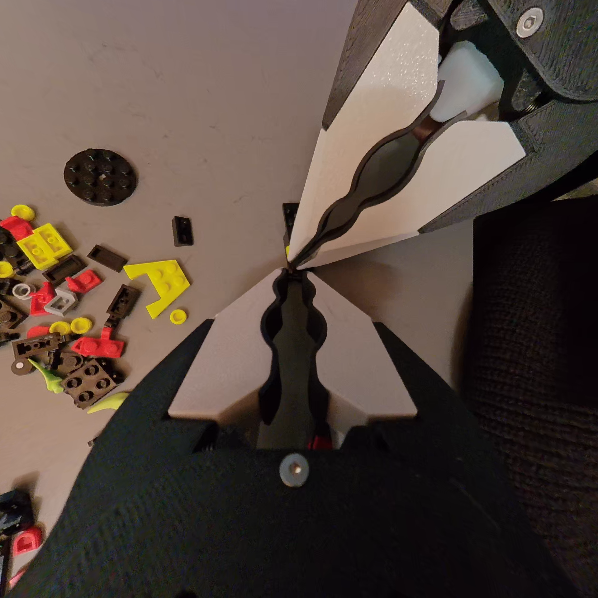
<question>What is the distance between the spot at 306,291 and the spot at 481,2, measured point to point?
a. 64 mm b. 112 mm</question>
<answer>b</answer>
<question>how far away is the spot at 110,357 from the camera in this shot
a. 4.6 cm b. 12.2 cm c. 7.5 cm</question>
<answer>b</answer>
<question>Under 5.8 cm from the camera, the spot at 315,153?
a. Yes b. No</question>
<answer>b</answer>
